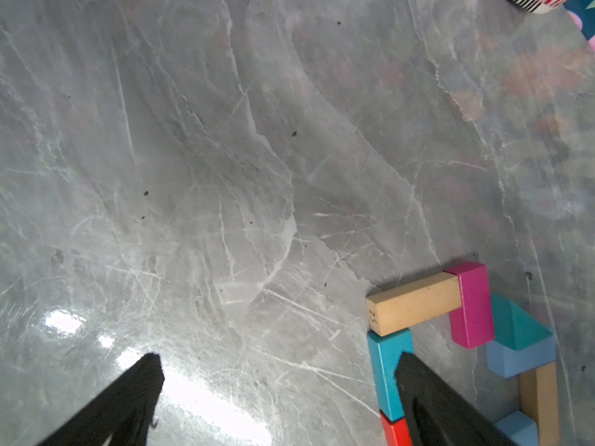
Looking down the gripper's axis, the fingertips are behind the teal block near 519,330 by 7.6 centimetres.
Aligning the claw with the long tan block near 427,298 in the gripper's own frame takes 10.9 centimetres to the right and 4.7 centimetres down.
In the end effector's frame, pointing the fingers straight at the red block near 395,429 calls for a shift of 8.4 centimetres to the right and 13.1 centimetres down.
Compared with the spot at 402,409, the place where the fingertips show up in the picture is higher.
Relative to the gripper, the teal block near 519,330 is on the right.
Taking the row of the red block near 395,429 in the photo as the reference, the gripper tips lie above it.
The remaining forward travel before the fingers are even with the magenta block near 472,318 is 8.5 centimetres.
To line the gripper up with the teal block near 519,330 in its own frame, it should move 18.3 centimetres to the right and 7.0 centimetres down.
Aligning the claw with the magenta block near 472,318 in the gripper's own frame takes 15.1 centimetres to the right and 6.7 centimetres down.
